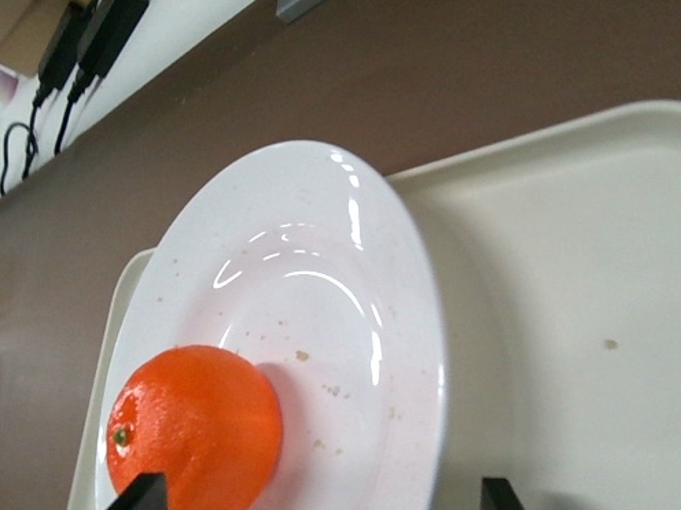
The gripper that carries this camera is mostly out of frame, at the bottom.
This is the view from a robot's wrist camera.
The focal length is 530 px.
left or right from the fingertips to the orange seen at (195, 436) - Left.
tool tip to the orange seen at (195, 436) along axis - 0.033 m.
